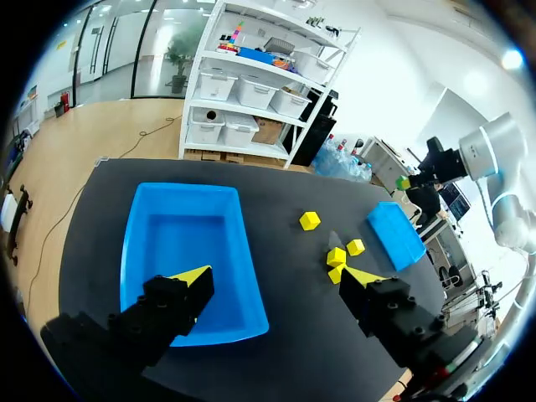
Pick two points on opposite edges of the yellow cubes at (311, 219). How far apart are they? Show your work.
Actual size ≈ 4.6 cm
Opposite edges: (300, 225), (318, 216)
Apparent size = √((318 - 300)² + (225 - 216)²) = 20 px
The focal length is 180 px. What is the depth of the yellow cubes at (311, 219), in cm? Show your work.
Depth = focal length · actual size / apparent size = 180 · 4.6 / 20 = 41.4 cm
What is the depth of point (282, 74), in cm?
114.8
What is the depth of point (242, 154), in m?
1.768
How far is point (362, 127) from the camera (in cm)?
216.6
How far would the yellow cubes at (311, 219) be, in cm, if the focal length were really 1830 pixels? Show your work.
Depth = focal length · actual size / apparent size = 1830 · 4.6 / 20 = 420.9 cm
